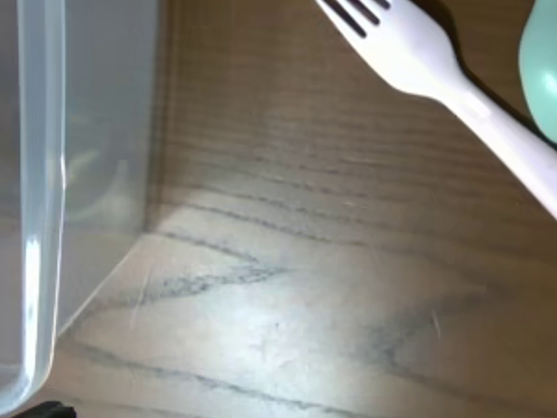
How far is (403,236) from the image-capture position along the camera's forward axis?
234mm

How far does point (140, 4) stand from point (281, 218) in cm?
9.2

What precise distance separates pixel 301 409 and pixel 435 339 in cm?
6.9

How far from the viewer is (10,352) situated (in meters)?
0.282

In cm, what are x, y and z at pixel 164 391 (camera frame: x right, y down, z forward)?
(-5.0, 8.2, 27.5)

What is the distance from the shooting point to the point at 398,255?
23.7 centimetres

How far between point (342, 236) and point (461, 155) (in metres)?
0.056

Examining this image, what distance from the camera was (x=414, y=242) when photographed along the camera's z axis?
234mm

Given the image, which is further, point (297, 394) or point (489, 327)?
point (297, 394)

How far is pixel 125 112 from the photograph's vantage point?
0.239 meters

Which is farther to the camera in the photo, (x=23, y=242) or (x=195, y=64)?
(x=23, y=242)

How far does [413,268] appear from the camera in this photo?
0.778ft

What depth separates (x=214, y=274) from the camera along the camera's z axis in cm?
25.4

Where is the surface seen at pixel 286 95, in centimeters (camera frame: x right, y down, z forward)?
(0.4, -4.2, 22.7)

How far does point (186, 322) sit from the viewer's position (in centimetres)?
26.3

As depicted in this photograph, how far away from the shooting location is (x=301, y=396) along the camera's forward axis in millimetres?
264

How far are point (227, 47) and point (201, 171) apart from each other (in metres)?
0.048

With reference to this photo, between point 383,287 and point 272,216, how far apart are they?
5.3 cm

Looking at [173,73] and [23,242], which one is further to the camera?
[23,242]

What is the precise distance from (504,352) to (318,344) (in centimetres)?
7.9

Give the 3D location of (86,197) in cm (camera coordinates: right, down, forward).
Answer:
(-7.5, -0.4, 25.2)
